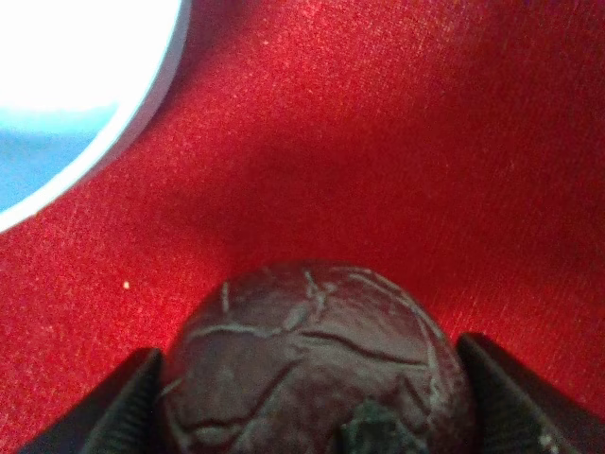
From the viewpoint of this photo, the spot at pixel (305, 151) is 15.3 cm away.
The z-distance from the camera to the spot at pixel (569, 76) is 15.5 cm.
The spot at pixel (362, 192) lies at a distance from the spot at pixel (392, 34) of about 4.1 cm.
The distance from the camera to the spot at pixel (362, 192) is 15.6 cm.
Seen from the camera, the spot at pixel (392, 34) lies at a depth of 14.9 cm.
